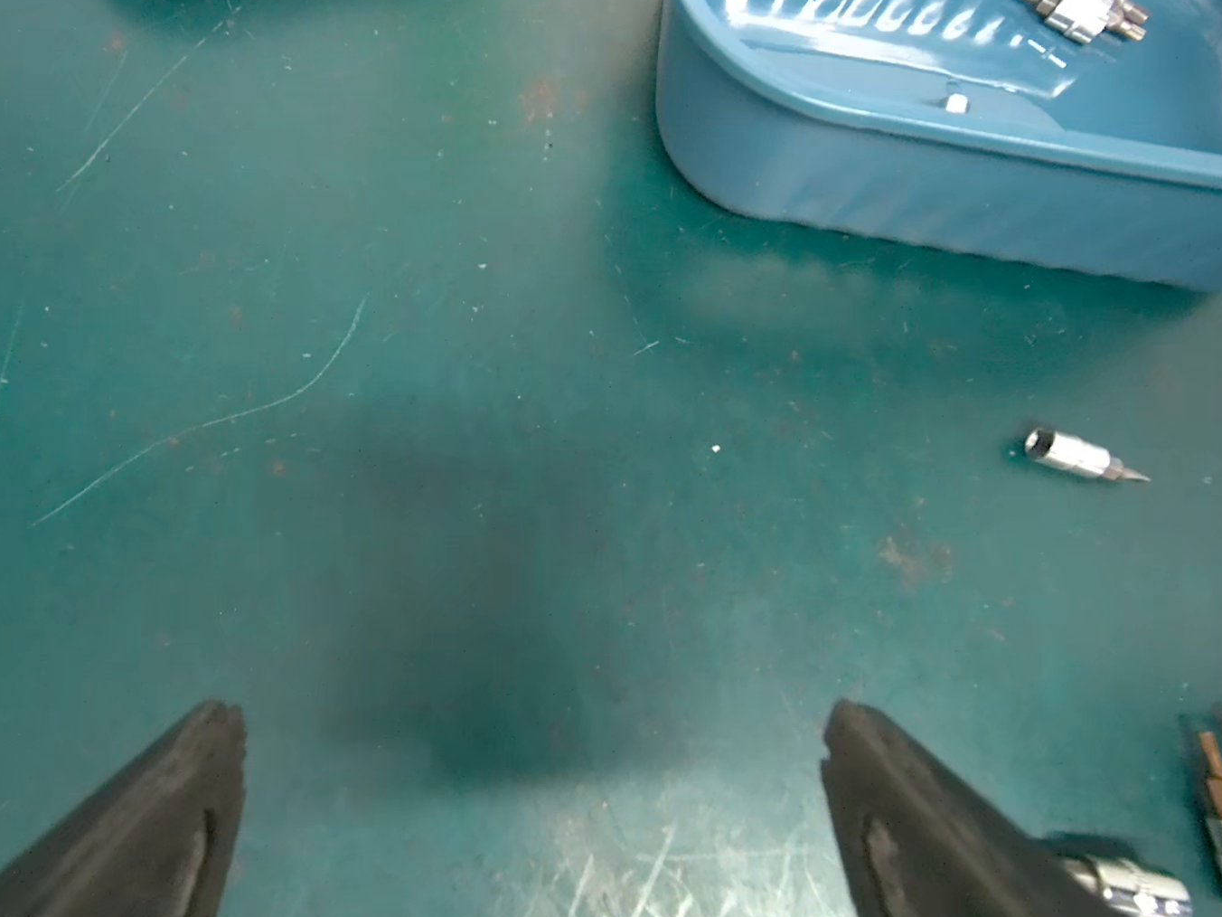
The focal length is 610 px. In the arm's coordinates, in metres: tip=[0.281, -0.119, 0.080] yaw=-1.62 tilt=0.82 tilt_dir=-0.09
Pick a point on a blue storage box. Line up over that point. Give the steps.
Blue storage box: pixel (898, 183)
Where the gripper would land: (529, 700)
Offset right in the image ≈ 0.102 m
Offset up in the image ≈ 0.124 m
Image right, in the arm's axes = (cos(yaw), sin(yaw)) = (cos(-1.62), sin(-1.62)) = (-0.049, -0.999)
Image up, in the arm's axes = (-sin(yaw), cos(yaw)) = (0.999, -0.049)
Move = offset right * image right + offset up * image up = 0.102 * (-0.049, -0.999) + 0.124 * (0.999, -0.049) = (0.119, -0.108) m
New position = tip + move = (0.281, -0.119) + (0.119, -0.108) = (0.400, -0.227) m
Length of the move = sqrt(0.119^2 + (-0.108)^2) = 0.161 m
Lined up to begin with (within 0.02 m)? 0.161 >= 0.02, so no
